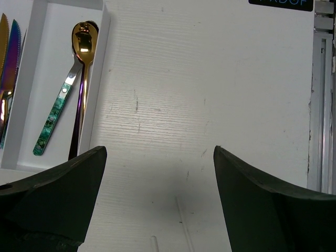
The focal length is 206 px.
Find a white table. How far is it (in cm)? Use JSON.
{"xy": [210, 79], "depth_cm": 32.6}
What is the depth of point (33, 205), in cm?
7.1
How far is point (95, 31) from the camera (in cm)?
29.8
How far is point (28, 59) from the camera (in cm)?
30.5
